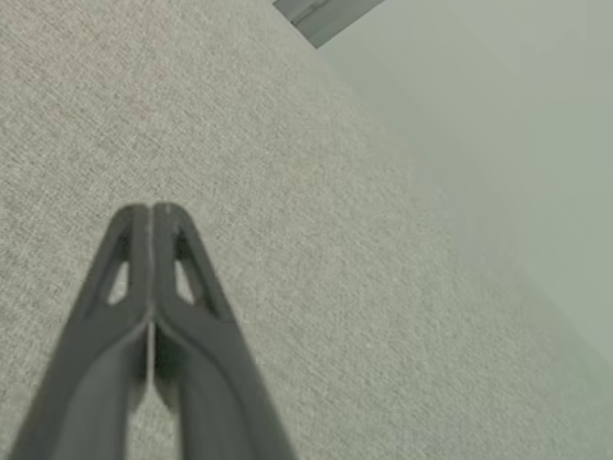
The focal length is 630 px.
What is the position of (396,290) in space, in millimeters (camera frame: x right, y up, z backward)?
(41, -28, -320)

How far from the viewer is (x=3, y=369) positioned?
144mm

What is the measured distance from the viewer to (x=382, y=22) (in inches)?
28.40

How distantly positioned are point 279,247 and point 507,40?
0.568 meters

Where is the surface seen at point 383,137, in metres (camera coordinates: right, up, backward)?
(0.048, 0.061, -0.421)

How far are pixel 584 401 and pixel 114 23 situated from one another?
405mm

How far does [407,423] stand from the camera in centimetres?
27.7

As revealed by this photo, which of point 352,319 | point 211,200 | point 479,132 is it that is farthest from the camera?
point 479,132

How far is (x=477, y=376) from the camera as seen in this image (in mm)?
349

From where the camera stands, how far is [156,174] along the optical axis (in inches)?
8.53

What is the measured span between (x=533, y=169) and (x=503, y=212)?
7.3 centimetres

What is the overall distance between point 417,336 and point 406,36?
0.499 meters

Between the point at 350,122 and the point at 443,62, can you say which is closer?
the point at 350,122

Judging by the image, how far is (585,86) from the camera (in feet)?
2.534

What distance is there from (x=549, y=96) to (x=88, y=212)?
2.293ft

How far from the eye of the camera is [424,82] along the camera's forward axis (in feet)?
2.535

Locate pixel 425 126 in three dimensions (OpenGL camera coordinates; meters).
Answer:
(0.141, 0.130, -0.816)

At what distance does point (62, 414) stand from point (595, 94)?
2.664 feet

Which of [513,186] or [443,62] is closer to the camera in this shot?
[443,62]

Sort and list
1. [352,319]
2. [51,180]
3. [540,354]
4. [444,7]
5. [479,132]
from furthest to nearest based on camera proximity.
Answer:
[479,132] > [444,7] > [540,354] > [352,319] > [51,180]

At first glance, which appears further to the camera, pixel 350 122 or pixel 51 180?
pixel 350 122

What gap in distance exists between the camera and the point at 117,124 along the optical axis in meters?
0.211

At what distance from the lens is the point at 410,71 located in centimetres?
76.4
